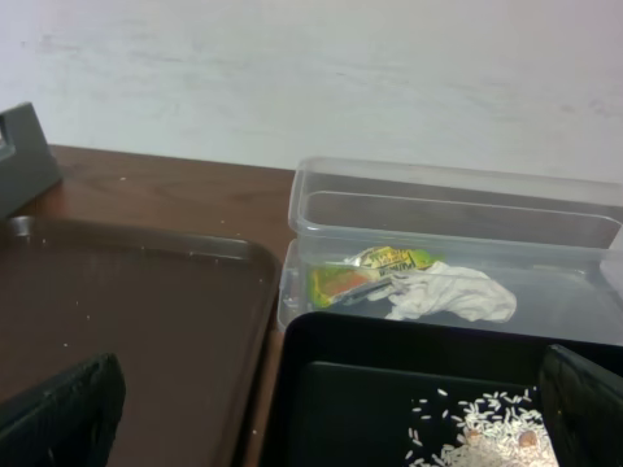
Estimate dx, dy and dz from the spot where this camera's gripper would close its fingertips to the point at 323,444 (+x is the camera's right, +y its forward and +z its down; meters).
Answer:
(0.006, 0.163, 0.095)

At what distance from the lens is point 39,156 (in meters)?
0.502

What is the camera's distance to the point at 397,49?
52.7 centimetres

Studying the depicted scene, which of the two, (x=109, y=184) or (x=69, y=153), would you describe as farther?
(x=69, y=153)

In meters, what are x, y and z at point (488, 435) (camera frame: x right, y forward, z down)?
(0.114, 0.268, 0.130)

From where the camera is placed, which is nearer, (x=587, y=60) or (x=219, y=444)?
(x=219, y=444)

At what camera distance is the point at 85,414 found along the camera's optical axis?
0.275 ft

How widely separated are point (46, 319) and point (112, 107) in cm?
37.5

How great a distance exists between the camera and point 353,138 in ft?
1.935

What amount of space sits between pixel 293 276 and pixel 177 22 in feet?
1.249

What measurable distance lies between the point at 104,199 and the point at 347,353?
359 mm

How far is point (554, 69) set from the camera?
51.9cm

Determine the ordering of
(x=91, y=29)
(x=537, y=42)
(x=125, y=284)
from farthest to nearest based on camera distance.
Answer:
(x=91, y=29), (x=537, y=42), (x=125, y=284)

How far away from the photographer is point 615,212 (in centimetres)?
38.3

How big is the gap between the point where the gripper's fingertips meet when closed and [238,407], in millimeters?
200

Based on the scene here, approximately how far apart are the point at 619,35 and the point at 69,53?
70.2cm

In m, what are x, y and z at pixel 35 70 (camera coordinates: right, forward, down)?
(-0.381, 0.585, -0.225)

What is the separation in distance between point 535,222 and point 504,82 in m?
0.229

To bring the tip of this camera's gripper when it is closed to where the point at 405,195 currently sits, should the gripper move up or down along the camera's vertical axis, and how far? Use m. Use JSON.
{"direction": "up", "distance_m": 0.070}

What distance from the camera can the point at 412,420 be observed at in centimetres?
27.5

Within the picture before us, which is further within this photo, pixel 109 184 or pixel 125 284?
pixel 109 184

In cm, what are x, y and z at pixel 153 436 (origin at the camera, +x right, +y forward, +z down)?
(-9.5, 25.5, 12.3)

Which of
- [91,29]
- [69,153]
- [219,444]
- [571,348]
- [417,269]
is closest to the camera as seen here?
[219,444]

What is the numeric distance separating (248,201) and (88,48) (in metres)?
0.305

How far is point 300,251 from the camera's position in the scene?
0.980 feet

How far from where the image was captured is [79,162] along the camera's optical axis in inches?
23.28

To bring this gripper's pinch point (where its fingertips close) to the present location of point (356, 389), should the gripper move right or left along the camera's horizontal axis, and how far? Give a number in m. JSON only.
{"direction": "right", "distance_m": 0.029}
